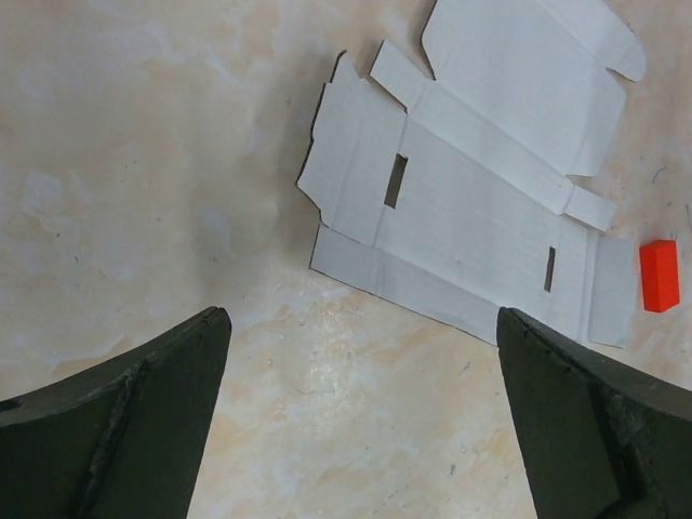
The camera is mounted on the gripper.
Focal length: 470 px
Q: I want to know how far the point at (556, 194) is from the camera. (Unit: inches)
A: Somewhere near 11.6in.
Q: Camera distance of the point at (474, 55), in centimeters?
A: The camera is 25.8cm from the point at (474, 55).
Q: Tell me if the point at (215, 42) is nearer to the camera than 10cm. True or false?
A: false
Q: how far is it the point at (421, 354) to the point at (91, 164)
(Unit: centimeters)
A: approx 18.7cm
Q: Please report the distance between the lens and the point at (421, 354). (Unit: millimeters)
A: 265mm from the camera.
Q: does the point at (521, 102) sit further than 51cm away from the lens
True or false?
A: false
